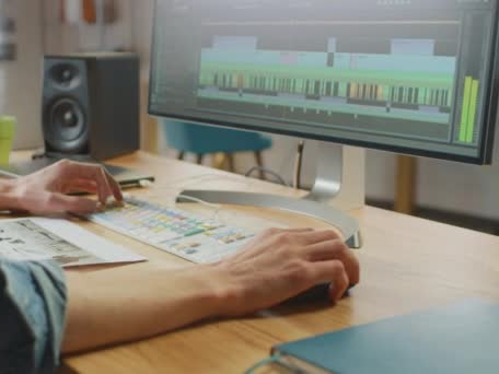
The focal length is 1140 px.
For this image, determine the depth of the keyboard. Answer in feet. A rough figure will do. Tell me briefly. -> The keyboard is at a depth of 5 feet.
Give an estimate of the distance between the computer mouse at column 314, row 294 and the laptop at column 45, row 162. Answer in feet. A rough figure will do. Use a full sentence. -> A straight line from the computer mouse at column 314, row 294 to the laptop at column 45, row 162 would be 3 feet long.
